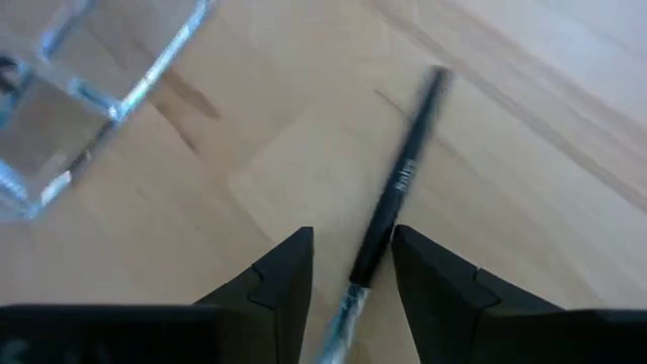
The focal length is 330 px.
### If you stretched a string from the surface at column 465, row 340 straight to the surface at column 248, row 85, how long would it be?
12.0cm

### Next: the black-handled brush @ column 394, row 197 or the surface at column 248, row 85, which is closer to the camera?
the black-handled brush @ column 394, row 197

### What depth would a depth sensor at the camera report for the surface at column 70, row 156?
14.0cm

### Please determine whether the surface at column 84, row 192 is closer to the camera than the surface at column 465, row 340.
no

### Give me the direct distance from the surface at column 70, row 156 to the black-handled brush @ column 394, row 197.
13.8cm

